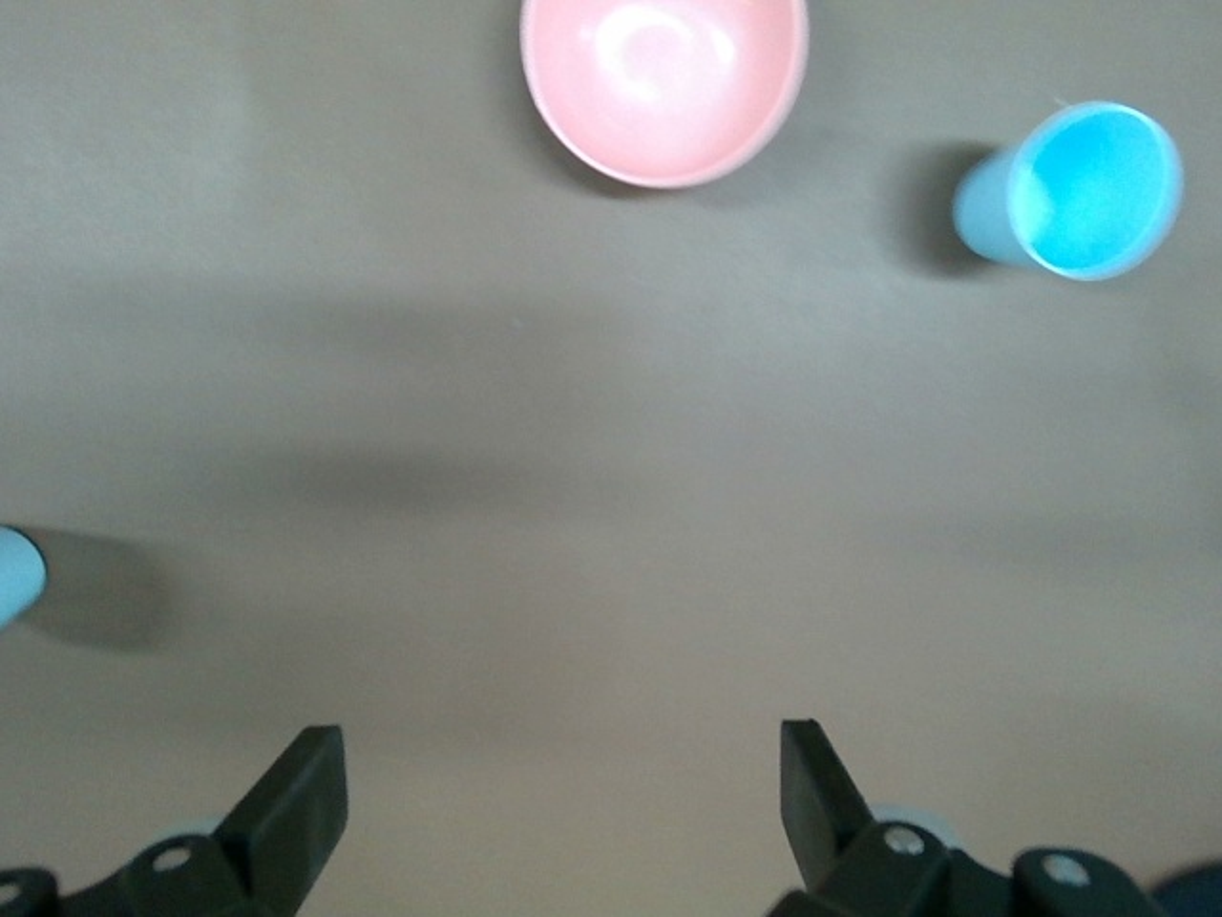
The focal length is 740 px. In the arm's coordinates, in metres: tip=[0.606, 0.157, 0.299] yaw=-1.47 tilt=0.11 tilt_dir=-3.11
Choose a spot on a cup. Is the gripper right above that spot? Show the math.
Cup: at (1075, 201)
Where the gripper would land: (596, 451)
Gap right in the picture ~ 0.260 m
Gap up in the picture ~ 0.141 m
Picture right, in the arm's axes = (cos(yaw), sin(yaw)) = (cos(-1.47), sin(-1.47)) = (0.101, -0.995)
Picture up, in the arm's axes = (-sin(yaw), cos(yaw)) = (0.995, 0.101)
Move = gap right * picture right + gap up * picture up = 0.260 * (0.101, -0.995) + 0.141 * (0.995, 0.101) = (0.167, -0.244) m
New position = tip + move = (0.606, 0.157) + (0.167, -0.244) = (0.773, -0.087) m
Length of the move = sqrt(0.167**2 + (-0.244)**2) = 0.296 m
Lined up (within 0.02 m)? 0.296 >= 0.02, so no
